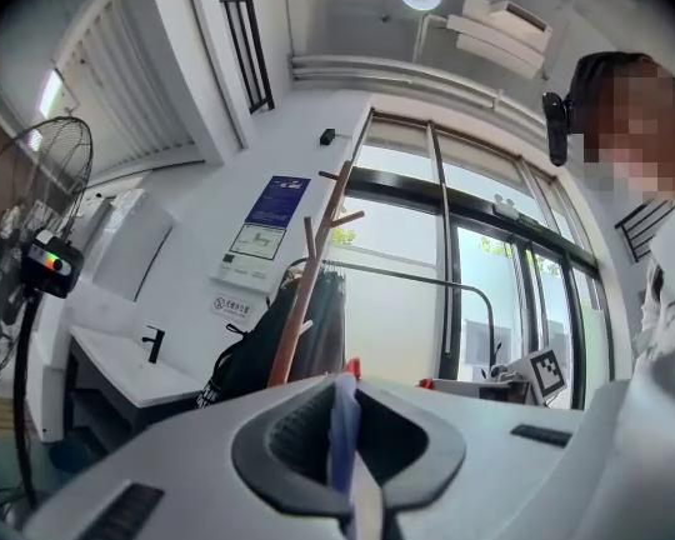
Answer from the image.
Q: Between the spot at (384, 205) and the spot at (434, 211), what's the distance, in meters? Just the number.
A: 0.48
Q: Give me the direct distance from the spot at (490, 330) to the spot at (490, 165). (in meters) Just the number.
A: 2.94
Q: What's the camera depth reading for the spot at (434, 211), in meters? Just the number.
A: 1.62
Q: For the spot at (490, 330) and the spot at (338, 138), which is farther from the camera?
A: spot at (338, 138)
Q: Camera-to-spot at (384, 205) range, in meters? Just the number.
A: 1.68
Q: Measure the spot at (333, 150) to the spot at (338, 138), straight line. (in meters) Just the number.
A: 0.23
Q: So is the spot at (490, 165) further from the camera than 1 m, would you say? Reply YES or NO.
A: YES.
